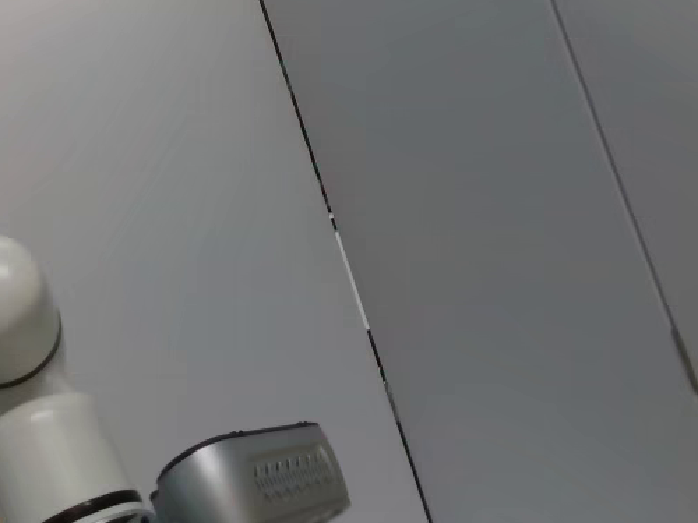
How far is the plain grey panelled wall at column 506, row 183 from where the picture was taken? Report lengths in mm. 711 millimeters
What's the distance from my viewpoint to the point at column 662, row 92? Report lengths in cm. 56.3 centimeters
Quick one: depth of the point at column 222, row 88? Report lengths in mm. 951 millimeters
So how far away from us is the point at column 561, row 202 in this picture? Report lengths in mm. 663 millimeters
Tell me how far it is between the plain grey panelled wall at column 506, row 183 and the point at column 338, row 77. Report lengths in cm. 26.0 centimeters
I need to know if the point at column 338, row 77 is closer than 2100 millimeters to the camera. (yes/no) yes
